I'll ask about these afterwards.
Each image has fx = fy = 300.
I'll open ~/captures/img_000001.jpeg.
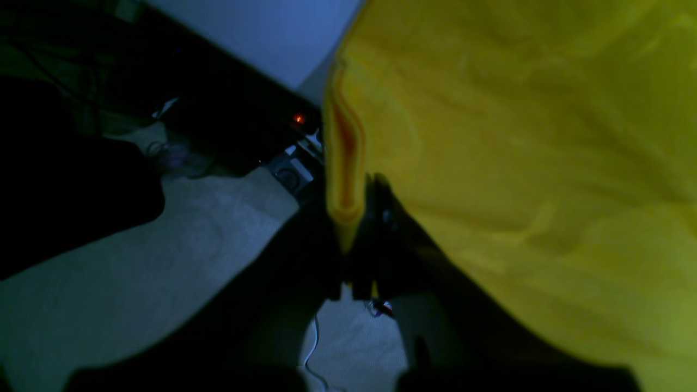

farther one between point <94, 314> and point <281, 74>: point <94, 314>
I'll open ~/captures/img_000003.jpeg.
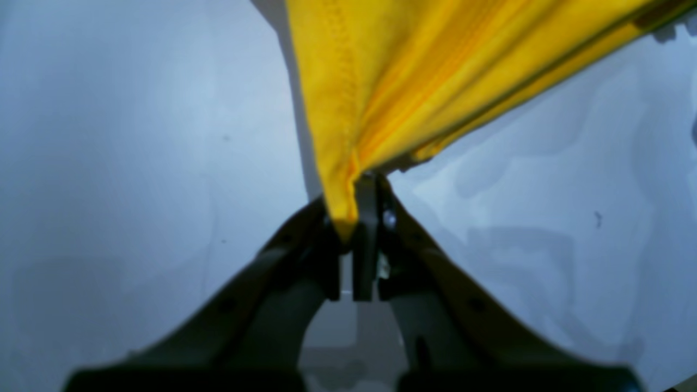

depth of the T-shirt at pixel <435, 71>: 0.104 m
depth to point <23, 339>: 0.138 m
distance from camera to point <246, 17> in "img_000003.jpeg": 0.118 m
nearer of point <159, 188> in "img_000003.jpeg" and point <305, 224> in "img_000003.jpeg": point <305, 224> in "img_000003.jpeg"
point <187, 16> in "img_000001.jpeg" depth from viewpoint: 0.130 m
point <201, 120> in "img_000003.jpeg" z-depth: 0.124 m
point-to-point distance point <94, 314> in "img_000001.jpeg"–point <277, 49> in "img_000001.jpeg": 1.142 m
